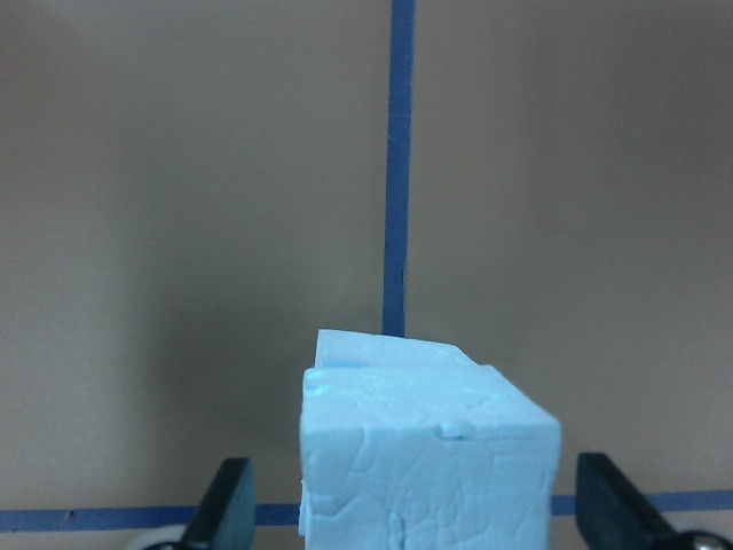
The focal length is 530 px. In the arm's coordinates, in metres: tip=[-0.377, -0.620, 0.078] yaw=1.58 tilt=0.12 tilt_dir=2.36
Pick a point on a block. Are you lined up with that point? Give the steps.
Block: pixel (428, 455)
Spot straight below the gripper: (410, 467)
Offset right in the picture ≈ -0.001 m
Offset up in the picture ≈ 0.017 m
Picture right, in the arm's axes = (cos(yaw), sin(yaw)) = (cos(1.58), sin(1.58)) = (-0.009, 1.000)
Picture up, in the arm's axes = (-sin(yaw), cos(yaw)) = (-1.000, -0.009)
Move = offset right * picture right + offset up * picture up = -0.001 * (-0.009, 1.000) + 0.017 * (-1.000, -0.009) = (-0.017, -0.001) m
New position = tip + move = (-0.377, -0.620) + (-0.017, -0.001) = (-0.394, -0.621) m
Length of the move = sqrt((-0.017)^2 + (-0.001)^2) = 0.017 m
Lined up (within 0.02 m)? 0.017 < 0.02, so yes
